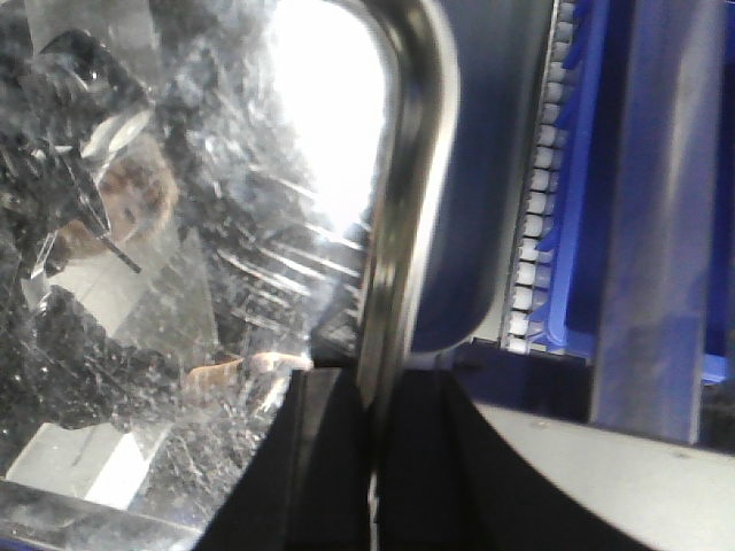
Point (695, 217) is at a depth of 22.8 centimetres.
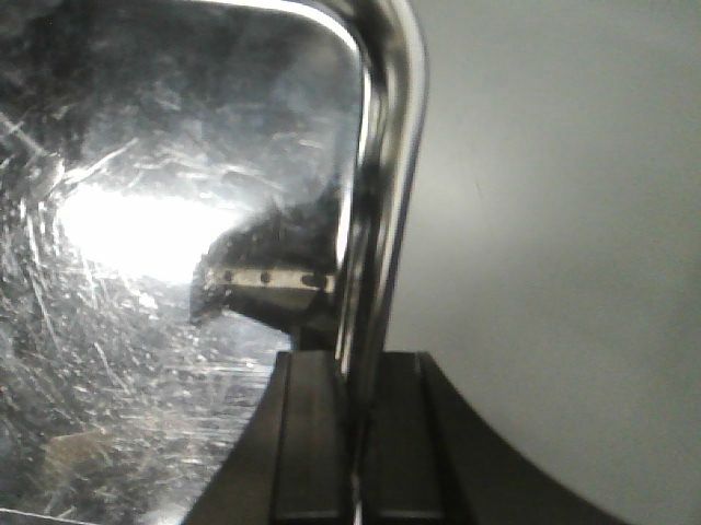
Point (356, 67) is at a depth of 13.8 centimetres.
